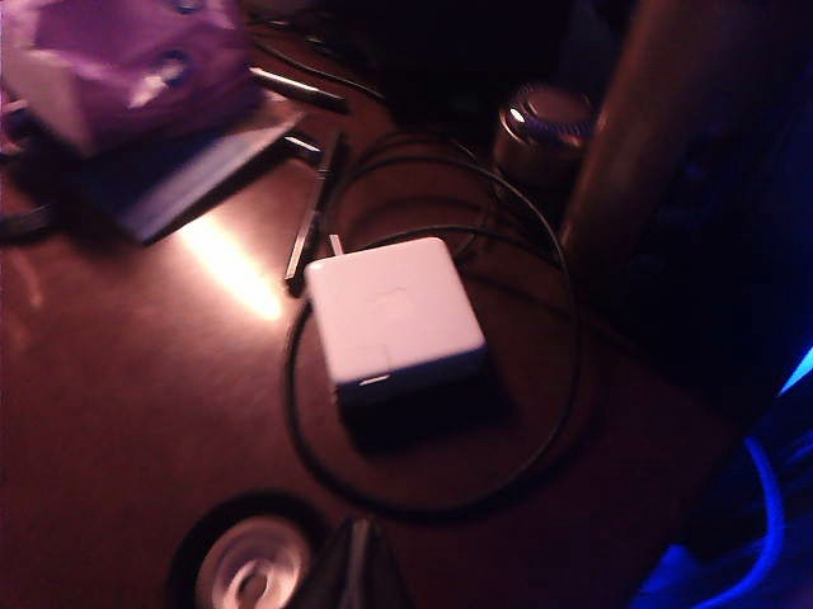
Before grasping the cap located at x=247, y=572, does the gripper need to go left?
a. No
b. Yes

b. Yes

0.1 metres forward along the gripper axis — would that still leave it short of the cap located at x=247, y=572?
a. Yes
b. No

b. No

For the tool to point directly at the cap located at x=247, y=572, does it move up or down in the camera picture?
a. up
b. down

b. down

